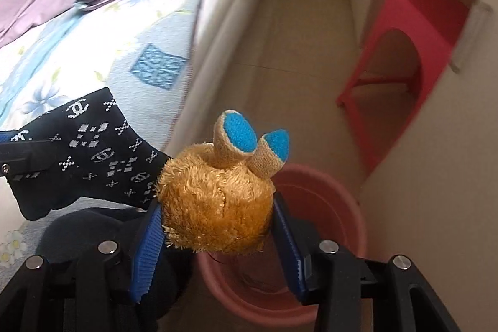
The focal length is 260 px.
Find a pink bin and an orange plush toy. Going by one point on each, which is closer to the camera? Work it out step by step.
Pink bin: at (249, 284), depth ≈ 53.9 cm
Orange plush toy: at (215, 189), depth ≈ 9.9 cm
Comparison: 9.9 < 53.9
Answer: orange plush toy
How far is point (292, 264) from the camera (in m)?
0.075
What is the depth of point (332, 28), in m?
1.025
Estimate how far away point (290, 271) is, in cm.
7.5
